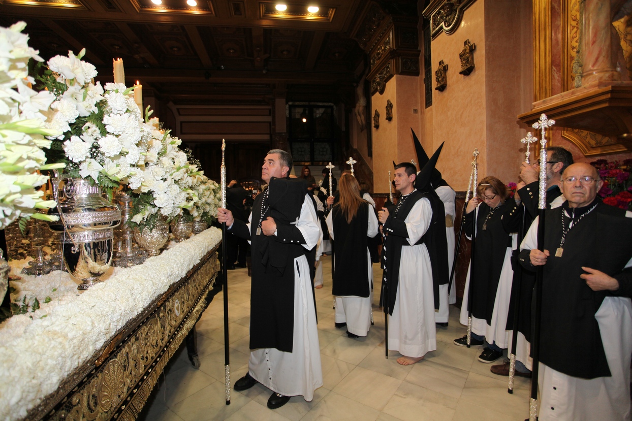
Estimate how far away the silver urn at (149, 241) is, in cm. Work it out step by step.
Edge pixels: (133, 235), (168, 235)
Actual size ~ 24.5 cm
Size in the image = 168 - 133 = 35 px
Focal length ~ 320 px
Depth = focal length * actual size / size in the image = 320 * 24.5 / 35 = 224.0 cm
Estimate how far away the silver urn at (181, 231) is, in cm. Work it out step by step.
Edge pixels: (170, 226), (192, 226)
Actual size ~ 21.0 cm
Size in the image = 192 - 170 = 22 px
Depth = focal length * actual size / size in the image = 320 * 21.0 / 22 = 305.5 cm
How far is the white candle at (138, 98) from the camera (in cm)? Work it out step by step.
Edge pixels: (139, 81), (141, 116)
Actual size ~ 24.1 cm
Size in the image = sqrt((141 - 139)**2 + (116 - 81)**2) = 35 px
Depth = focal length * actual size / size in the image = 320 * 24.1 / 35 = 220.3 cm
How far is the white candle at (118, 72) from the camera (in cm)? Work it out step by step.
Edge pixels: (118, 58), (120, 83)
Actual size ~ 15.8 cm
Size in the image = sqrt((120 - 118)**2 + (83 - 58)**2) = 25 px
Depth = focal length * actual size / size in the image = 320 * 15.8 / 25 = 202.2 cm
